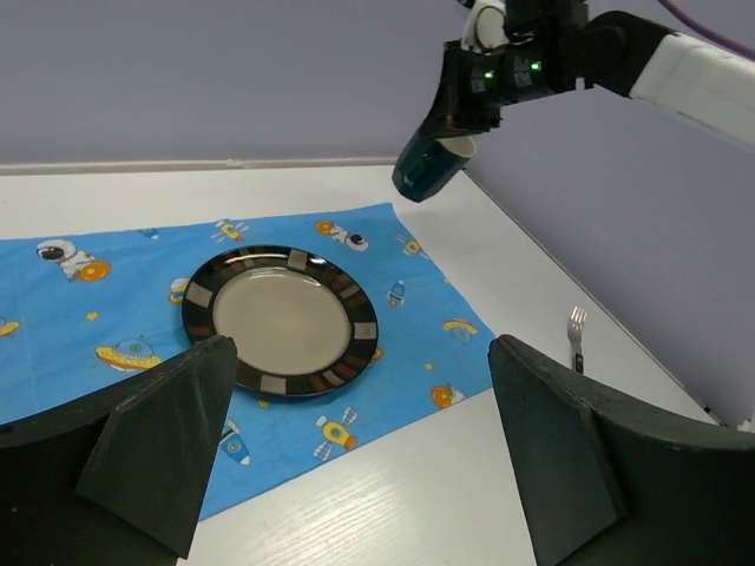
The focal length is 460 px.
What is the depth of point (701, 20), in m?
0.672
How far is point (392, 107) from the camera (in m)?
0.847
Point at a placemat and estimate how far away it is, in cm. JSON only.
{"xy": [90, 301], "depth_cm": 47.5}
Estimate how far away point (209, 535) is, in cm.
37.0
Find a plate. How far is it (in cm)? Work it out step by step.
Position in the image: (300, 321)
Opposite edges: (182, 302), (377, 338)
Size in the image = √((377 − 182)² + (338 − 302)²) = 198 px
True size ≈ 22.1 cm
Distance = focal length × true size / size in the image = 460 × 22.1 / 198 = 51.3 cm
